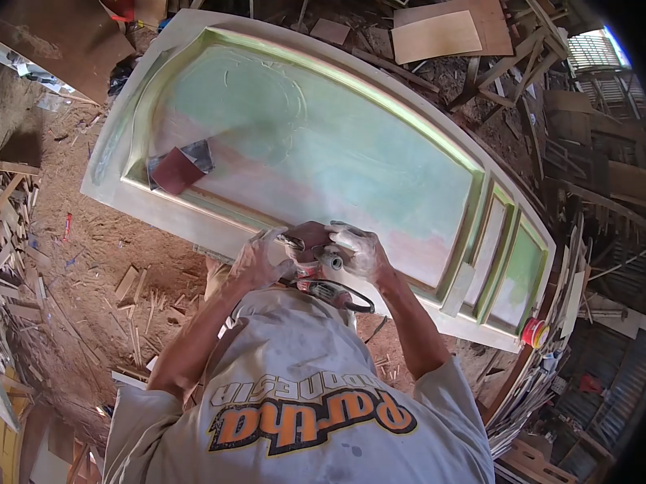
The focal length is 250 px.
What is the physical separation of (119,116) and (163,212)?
362mm

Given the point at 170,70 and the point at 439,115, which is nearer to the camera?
the point at 170,70

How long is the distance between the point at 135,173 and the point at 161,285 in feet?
3.14

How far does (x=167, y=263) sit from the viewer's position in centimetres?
125.6

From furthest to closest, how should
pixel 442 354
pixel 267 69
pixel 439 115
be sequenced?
pixel 439 115
pixel 267 69
pixel 442 354

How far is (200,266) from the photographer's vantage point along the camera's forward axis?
1332 millimetres

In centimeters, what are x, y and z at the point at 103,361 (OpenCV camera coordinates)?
(-163.6, 90.0, 114.9)

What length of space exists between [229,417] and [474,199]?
1.02 m

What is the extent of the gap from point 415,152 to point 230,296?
2.355 feet

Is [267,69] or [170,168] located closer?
[170,168]

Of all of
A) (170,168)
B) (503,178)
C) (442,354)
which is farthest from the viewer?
(503,178)

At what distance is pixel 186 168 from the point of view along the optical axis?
527 millimetres

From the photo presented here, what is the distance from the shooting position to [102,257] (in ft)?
3.66

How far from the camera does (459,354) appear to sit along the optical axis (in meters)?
1.97

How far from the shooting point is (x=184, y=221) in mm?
588

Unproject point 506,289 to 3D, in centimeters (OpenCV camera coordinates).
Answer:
(96.8, 23.2, 102.0)

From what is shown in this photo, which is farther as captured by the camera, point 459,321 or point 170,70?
point 459,321

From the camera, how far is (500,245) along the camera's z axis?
92.2 cm

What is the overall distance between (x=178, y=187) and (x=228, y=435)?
0.57 metres

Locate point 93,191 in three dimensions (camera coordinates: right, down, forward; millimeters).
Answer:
(-682, -165, 495)

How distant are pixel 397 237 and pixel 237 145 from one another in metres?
0.55

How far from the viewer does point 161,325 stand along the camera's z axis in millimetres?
1285

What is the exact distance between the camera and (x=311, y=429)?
20.2 centimetres
